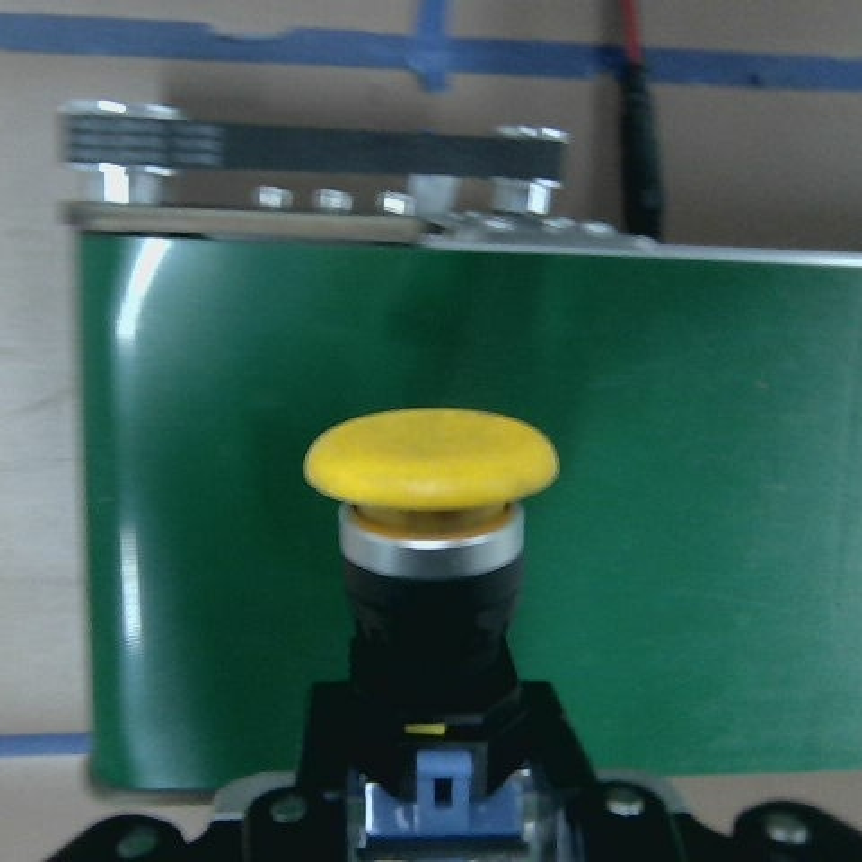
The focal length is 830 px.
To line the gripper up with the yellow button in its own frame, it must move 5.6 cm up.
